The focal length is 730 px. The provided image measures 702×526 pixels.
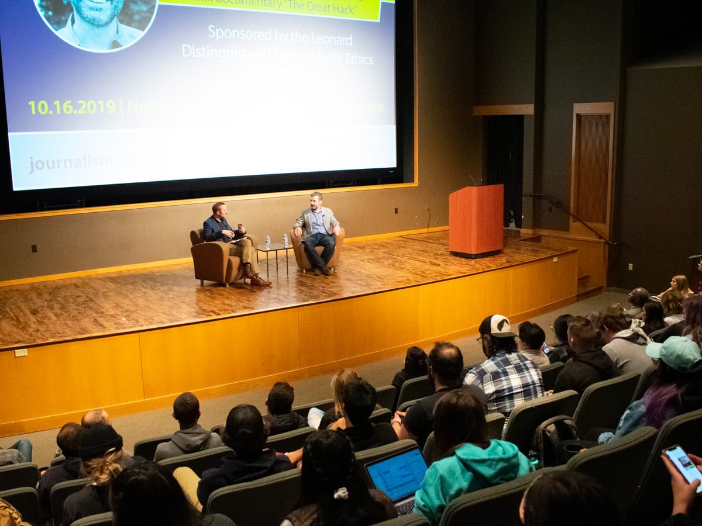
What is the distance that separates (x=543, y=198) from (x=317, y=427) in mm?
7454

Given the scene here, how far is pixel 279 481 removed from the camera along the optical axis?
8.64 ft

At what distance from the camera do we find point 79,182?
8.20 m

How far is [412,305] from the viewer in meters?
7.27

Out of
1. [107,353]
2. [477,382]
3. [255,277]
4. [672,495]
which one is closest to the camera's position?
[672,495]

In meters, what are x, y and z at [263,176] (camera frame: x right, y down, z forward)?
(-1.13, -1.13, 9.47)

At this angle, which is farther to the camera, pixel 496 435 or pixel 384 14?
pixel 384 14

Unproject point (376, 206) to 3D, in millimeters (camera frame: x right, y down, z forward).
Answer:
(374, -837, 10727)

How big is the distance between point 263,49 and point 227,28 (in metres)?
0.52

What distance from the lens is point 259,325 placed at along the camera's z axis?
20.8ft

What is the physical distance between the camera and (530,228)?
35.1 feet

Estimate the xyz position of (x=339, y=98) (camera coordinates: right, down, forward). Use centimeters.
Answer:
(-16, -223, 989)

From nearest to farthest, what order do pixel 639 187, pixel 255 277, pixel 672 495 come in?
pixel 672 495 → pixel 255 277 → pixel 639 187

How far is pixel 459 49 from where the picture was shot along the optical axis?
1120cm

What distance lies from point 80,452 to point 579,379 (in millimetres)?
2468

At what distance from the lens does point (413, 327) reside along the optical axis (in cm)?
729

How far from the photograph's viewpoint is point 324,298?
6742 millimetres

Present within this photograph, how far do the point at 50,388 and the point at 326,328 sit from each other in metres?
2.40

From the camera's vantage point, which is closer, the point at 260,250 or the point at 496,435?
the point at 496,435

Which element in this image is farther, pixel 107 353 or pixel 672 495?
pixel 107 353

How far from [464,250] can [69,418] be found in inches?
193

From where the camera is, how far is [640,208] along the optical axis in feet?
30.7

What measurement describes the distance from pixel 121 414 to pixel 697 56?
25.0 feet
